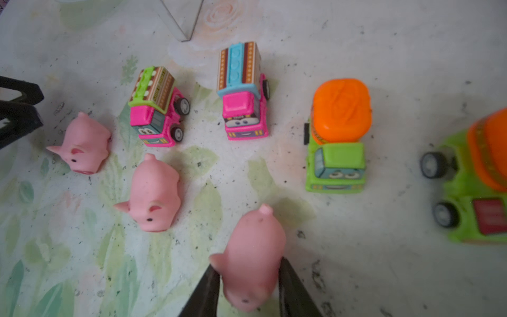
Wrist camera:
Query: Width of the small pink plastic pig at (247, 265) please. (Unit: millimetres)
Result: 29
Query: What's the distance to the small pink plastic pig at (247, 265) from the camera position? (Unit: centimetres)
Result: 8.1
